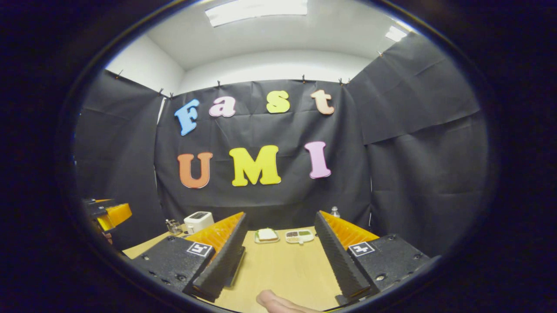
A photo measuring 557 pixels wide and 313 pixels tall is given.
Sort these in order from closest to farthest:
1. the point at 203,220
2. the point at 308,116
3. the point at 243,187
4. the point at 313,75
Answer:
the point at 203,220, the point at 243,187, the point at 308,116, the point at 313,75

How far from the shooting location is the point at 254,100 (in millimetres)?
1129

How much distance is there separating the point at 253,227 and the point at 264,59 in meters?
2.057

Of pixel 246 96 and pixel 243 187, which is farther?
pixel 246 96

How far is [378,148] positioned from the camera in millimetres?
876

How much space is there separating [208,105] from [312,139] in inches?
37.99

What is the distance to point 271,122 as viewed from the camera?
1098 millimetres

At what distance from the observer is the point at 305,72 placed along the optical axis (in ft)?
4.535

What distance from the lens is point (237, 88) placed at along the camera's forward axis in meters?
1.104

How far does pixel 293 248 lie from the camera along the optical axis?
1.943ft

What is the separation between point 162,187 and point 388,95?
76.61 inches

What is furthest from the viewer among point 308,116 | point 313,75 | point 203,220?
point 313,75

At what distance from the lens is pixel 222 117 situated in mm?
1038

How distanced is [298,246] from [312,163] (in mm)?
669

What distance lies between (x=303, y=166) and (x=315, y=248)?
0.660 metres

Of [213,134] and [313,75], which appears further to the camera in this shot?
[313,75]

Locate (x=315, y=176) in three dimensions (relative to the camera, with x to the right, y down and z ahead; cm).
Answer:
(26.9, 14.3, 101.9)

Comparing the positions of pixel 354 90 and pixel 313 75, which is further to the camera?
pixel 313 75

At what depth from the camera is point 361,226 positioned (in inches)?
36.73

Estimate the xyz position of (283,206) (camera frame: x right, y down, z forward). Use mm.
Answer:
(29, 389, 972)

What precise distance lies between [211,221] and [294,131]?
0.975 metres

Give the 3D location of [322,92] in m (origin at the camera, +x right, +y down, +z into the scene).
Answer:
(0.410, -0.738, 1.170)

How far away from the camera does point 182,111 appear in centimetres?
99.3
